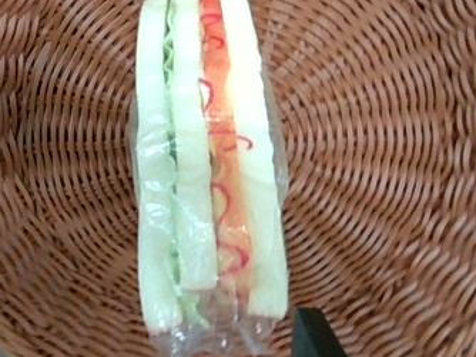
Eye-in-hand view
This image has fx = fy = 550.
1. How far is the round reddish-brown wicker basket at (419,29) from the end effector fingertips? Give it in cm. Use a full sentence.
The separation between the fingertips and the round reddish-brown wicker basket measures 19.6cm.
